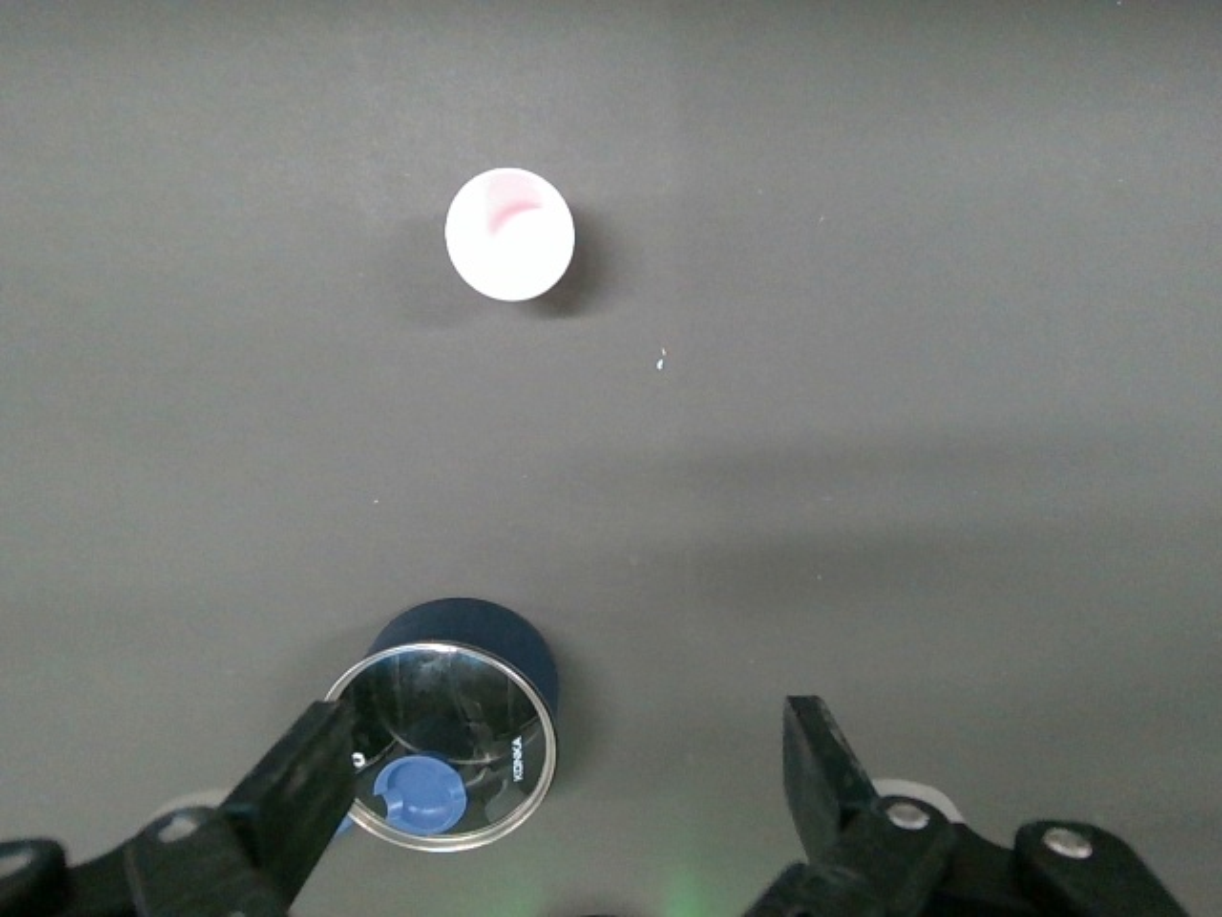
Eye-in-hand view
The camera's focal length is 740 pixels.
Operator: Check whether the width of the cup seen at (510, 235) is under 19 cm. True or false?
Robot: true
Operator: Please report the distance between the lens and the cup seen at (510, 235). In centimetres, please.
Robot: 47.8 cm
